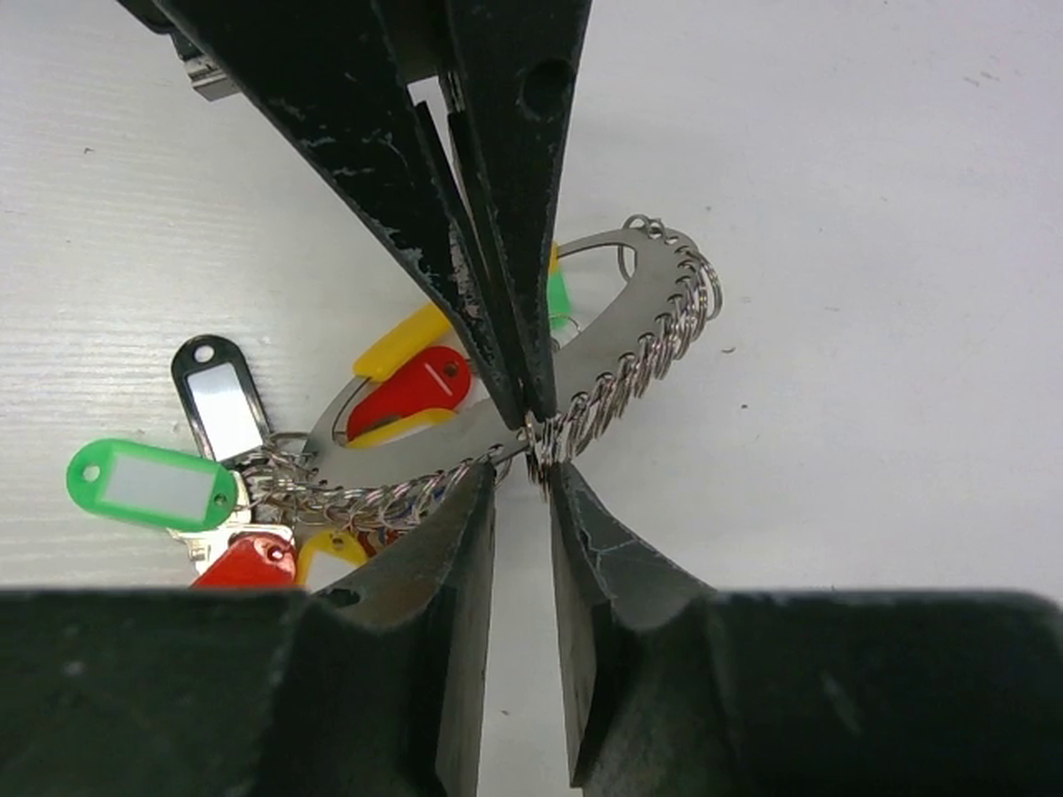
Which way should I push the green-tagged key at <120, 480> to get it farther from the yellow tag at <329, 555>: right or left, from the camera's view? Answer: Left
Starting at the yellow tag at <329, 555> in the picture, which horizontal direction leads away from the green-tagged key at <120, 480>, left or right? Answer: Right
